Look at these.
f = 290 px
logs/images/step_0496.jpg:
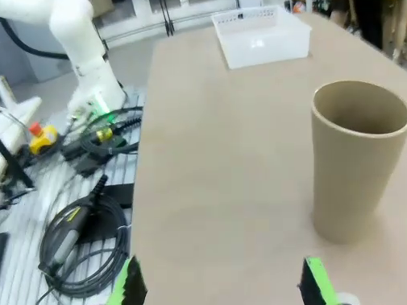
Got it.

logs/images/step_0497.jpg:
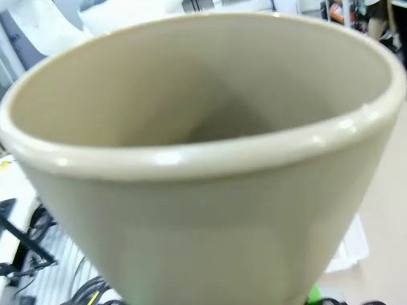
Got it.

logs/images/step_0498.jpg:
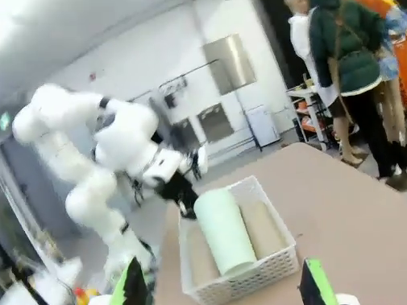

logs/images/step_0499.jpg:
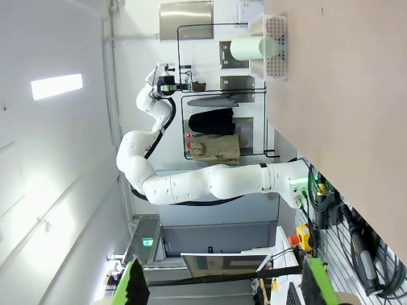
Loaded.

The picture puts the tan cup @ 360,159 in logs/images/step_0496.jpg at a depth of 7.7 inches.
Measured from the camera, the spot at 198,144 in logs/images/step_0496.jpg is 18.6 inches away.
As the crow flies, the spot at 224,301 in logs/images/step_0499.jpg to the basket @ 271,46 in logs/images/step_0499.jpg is 116.4 inches.
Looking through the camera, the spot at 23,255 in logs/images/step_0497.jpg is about 29.6 inches away.
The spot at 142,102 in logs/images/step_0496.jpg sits 36.1 inches from the camera.
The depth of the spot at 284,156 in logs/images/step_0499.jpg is 154.5 inches.
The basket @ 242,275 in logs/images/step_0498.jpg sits 18.1 inches from the camera.
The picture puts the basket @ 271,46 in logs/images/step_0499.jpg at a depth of 32.8 inches.
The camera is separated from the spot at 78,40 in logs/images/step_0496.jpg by 28.5 inches.
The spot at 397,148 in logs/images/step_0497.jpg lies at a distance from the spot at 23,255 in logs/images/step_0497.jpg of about 40.6 inches.
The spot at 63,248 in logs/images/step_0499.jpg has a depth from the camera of 97.3 inches.
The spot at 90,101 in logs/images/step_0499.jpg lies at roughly 132.5 inches from the camera.
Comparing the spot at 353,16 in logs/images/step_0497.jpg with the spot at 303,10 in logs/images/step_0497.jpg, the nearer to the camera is the spot at 353,16 in logs/images/step_0497.jpg.
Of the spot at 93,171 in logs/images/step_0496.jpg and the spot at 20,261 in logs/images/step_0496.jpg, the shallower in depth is the spot at 20,261 in logs/images/step_0496.jpg.
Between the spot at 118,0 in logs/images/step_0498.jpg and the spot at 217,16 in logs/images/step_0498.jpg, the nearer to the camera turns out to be the spot at 118,0 in logs/images/step_0498.jpg.
